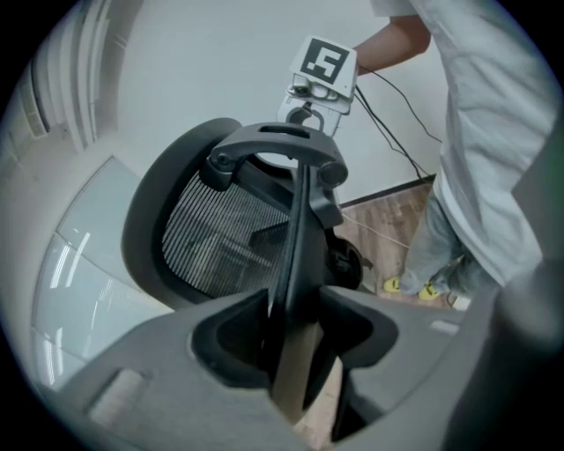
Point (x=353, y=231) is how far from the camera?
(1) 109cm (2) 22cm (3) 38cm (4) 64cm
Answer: (1)
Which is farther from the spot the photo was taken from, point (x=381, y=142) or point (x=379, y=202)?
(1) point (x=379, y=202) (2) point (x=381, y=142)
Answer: (1)
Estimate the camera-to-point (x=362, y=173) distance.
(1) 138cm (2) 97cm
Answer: (2)
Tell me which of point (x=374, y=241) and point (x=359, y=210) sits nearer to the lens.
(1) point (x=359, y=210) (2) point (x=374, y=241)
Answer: (2)
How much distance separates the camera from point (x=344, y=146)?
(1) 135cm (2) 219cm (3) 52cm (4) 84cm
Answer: (4)
